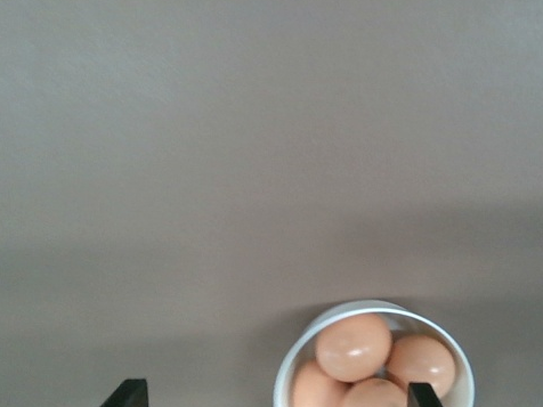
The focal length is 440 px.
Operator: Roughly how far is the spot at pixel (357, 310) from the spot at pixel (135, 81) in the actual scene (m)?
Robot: 0.192 m
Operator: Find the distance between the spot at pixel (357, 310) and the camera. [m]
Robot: 0.247 m
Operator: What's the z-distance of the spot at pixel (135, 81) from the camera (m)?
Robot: 0.281 m
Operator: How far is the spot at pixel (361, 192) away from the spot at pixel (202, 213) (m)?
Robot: 0.103 m
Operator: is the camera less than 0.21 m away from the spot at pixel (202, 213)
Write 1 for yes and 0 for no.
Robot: 0
